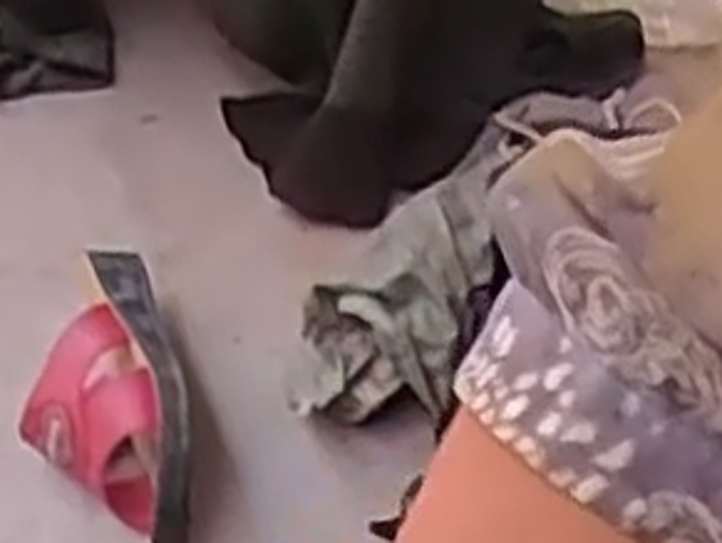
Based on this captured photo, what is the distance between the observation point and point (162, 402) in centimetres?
96.6

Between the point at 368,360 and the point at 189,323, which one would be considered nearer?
the point at 368,360

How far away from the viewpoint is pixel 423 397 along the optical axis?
3.382ft

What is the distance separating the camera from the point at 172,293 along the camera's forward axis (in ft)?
3.865

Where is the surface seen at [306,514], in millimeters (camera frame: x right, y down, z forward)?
(-32, 140, 982)

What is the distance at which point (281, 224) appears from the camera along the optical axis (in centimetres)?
122.4

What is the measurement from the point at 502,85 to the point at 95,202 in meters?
0.364

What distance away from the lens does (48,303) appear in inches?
44.64

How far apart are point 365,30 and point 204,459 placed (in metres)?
0.328

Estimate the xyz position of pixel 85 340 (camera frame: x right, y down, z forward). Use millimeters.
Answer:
(-164, 41, 1008)

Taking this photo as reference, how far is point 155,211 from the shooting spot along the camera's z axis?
123.5 centimetres

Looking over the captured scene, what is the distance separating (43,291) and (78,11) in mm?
370

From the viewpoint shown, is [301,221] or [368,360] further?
[301,221]

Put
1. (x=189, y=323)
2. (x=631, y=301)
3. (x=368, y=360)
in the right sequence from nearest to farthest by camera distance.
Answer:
(x=631, y=301) → (x=368, y=360) → (x=189, y=323)

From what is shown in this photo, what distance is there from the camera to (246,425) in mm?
1060

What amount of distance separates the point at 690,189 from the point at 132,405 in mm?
706

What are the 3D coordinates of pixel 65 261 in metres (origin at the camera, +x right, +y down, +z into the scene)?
(-0.205, -0.007, 1.168)

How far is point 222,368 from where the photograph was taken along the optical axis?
113.4cm

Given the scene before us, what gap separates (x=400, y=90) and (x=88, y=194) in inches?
9.69

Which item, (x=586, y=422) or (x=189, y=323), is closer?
(x=586, y=422)

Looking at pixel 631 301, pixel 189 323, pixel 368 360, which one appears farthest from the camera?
pixel 189 323

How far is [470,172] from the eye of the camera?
1.146m

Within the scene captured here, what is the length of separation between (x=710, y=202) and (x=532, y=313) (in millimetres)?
45
